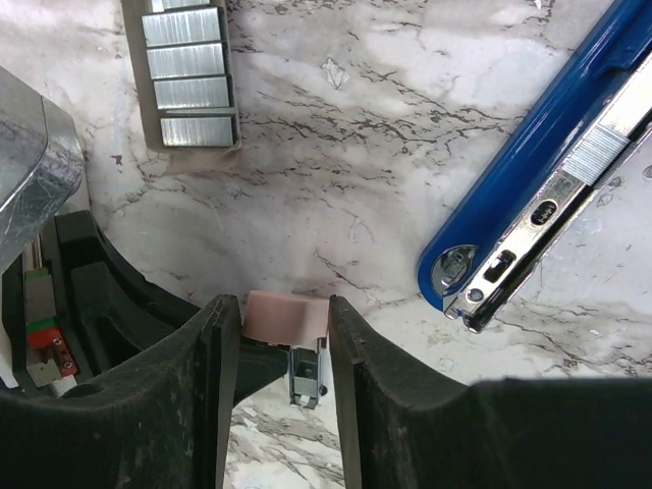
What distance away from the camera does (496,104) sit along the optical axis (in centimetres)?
16.6

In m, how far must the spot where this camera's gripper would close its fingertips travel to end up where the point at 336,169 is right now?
0.068

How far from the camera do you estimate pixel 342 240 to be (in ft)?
0.661

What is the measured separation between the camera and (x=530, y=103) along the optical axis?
16.4cm

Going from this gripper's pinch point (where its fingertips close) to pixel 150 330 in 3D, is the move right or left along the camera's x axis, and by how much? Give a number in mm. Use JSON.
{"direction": "left", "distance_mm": 46}

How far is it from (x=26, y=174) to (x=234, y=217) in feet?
0.410

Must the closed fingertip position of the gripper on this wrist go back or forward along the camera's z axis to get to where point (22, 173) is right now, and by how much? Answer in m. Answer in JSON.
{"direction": "back", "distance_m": 0.063}

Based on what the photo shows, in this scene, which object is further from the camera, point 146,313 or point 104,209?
point 104,209

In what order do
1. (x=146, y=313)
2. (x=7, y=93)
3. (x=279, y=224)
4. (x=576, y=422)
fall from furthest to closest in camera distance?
(x=279, y=224)
(x=146, y=313)
(x=7, y=93)
(x=576, y=422)

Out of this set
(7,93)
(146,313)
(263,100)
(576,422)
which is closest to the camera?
(576,422)

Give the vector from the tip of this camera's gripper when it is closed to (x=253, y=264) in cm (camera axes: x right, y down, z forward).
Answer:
(-2.1, -1.0, 6.9)

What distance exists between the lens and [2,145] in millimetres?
81

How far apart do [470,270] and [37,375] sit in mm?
144

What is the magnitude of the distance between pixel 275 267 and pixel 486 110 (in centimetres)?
11.4

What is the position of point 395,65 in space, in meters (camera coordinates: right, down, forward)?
(0.026, -0.067, 0.169)

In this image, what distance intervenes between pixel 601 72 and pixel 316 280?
13.5 cm

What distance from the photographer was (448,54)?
0.536 ft

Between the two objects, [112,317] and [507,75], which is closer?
[112,317]

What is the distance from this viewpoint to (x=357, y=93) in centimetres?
17.5

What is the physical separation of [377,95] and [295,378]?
0.136m

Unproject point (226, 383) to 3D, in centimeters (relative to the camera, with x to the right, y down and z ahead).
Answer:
(-2.7, 3.8, 11.9)

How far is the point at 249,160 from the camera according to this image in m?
0.196

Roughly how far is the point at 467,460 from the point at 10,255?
0.099 metres

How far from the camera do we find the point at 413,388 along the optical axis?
0.236ft

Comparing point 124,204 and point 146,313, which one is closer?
point 146,313

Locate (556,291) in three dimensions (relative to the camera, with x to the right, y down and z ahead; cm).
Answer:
(9.5, 2.0, 18.9)

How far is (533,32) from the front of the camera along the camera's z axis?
0.510ft
